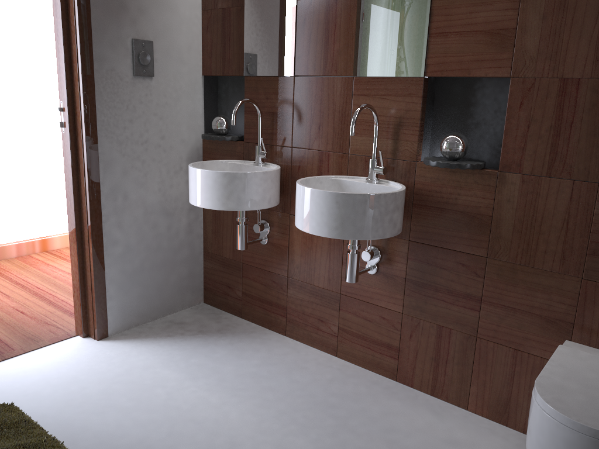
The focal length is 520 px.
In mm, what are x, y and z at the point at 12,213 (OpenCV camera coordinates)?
(-2002, -80, 3619)

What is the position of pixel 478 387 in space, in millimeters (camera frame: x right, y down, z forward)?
(693, 630, 2005)

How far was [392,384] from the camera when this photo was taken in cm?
222

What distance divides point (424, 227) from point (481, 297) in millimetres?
338

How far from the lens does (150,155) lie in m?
2.55

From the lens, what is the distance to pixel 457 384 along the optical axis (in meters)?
2.06

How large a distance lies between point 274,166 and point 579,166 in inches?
50.4

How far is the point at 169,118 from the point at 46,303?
1280 mm

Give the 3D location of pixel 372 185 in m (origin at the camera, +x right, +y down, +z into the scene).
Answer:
(0.29, -0.16, 2.07)

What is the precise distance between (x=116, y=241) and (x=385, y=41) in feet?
5.01

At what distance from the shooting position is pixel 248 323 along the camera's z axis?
9.09 ft

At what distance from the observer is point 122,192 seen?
2.47 m

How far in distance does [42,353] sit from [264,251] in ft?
3.69

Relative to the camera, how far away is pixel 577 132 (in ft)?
5.41

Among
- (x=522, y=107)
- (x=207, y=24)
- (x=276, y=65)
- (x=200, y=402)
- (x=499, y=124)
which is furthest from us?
(x=207, y=24)

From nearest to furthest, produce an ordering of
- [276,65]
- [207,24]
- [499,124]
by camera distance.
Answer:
[499,124], [276,65], [207,24]

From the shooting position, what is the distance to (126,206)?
8.19 feet

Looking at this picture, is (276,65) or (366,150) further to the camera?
(276,65)

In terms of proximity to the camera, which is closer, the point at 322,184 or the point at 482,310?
the point at 482,310

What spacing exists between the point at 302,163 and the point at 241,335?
93 cm

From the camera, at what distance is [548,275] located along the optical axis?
5.82ft

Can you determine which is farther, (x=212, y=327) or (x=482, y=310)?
(x=212, y=327)

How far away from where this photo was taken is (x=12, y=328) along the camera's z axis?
8.49ft
